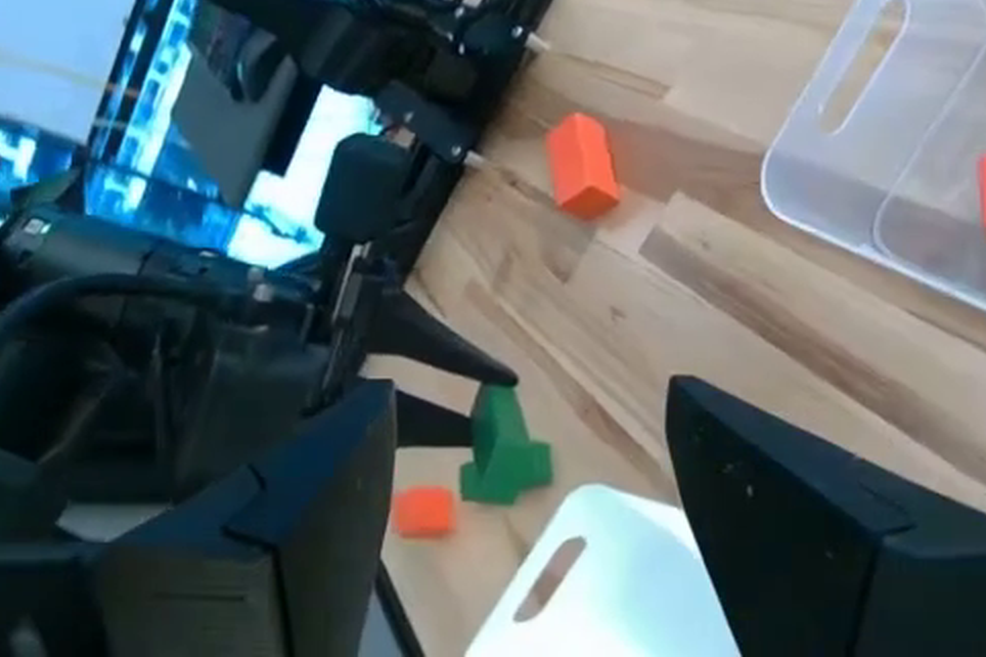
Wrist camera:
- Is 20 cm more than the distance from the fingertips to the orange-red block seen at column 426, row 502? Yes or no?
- no
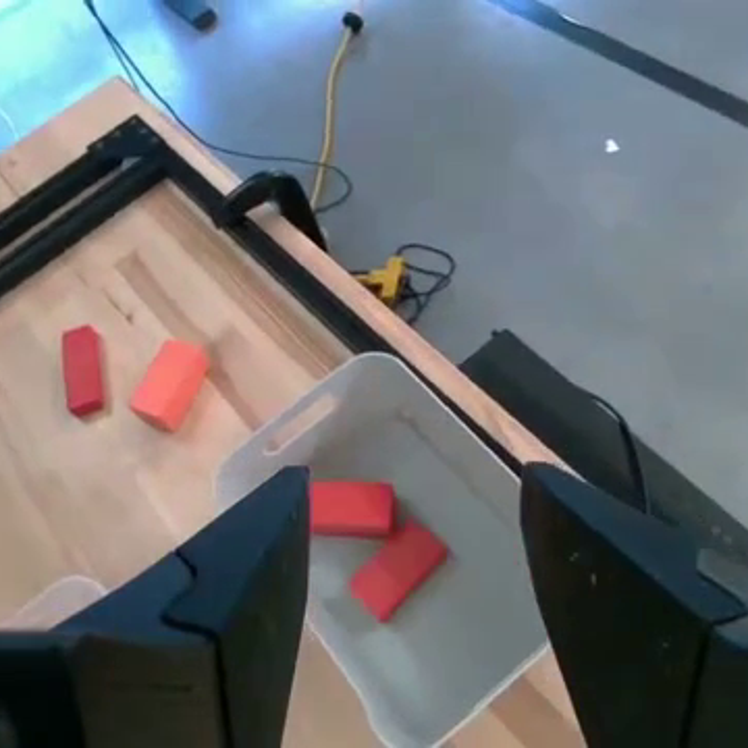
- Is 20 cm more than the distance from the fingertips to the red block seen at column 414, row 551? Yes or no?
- no
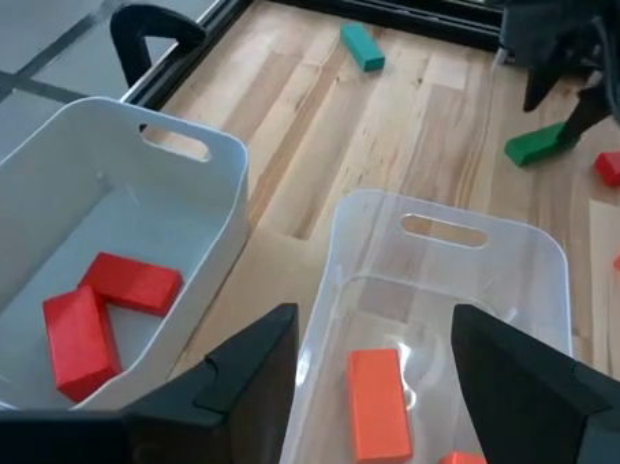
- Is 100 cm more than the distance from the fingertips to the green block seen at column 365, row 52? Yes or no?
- yes
